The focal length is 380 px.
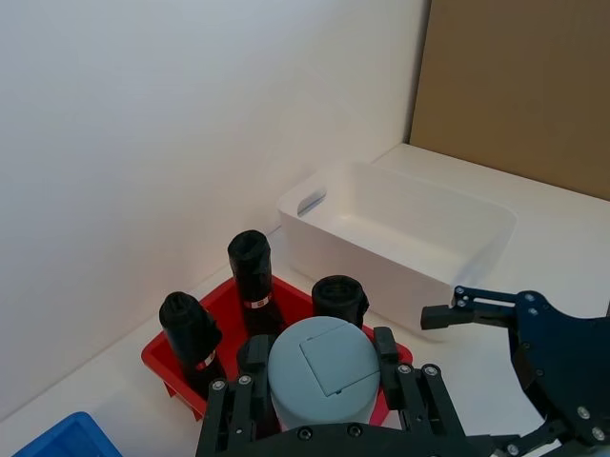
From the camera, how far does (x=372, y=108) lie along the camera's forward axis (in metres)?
0.798

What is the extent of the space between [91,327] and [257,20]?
0.442 meters

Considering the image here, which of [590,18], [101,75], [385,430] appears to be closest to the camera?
[385,430]

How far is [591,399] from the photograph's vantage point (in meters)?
0.195

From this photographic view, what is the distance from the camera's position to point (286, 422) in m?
0.168

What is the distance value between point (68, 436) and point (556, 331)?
41.0cm

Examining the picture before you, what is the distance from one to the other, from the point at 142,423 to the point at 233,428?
0.343m

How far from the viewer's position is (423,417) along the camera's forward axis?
0.477ft

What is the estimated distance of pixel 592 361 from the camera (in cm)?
20.6

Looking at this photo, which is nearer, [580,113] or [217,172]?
[217,172]

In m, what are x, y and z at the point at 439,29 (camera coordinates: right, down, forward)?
(0.289, -0.419, 0.809)

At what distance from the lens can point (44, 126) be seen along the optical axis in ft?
1.122

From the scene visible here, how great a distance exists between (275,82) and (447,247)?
14.71 inches

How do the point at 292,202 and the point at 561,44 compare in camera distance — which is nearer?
the point at 292,202

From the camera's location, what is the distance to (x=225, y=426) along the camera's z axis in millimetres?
150

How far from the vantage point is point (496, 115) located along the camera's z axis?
809mm

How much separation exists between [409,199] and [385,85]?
32.1 centimetres

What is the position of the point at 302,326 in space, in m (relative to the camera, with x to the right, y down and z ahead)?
(-0.002, 0.050, 0.182)

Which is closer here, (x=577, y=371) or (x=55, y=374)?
(x=577, y=371)

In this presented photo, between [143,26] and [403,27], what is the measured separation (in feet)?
1.906

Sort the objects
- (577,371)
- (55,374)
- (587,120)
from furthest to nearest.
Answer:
(587,120)
(55,374)
(577,371)

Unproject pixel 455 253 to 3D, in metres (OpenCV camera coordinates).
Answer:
(0.240, 0.050, 0.607)

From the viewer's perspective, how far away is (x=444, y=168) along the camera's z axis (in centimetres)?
86.8
